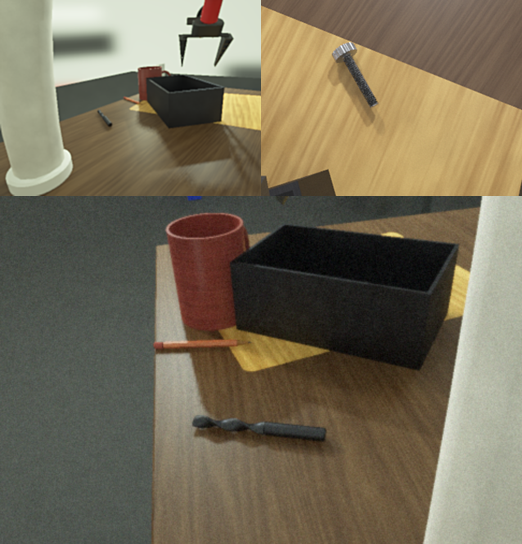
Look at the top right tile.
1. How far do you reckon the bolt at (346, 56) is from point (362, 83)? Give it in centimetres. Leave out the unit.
2.4
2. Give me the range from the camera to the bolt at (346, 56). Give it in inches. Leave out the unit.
9.1
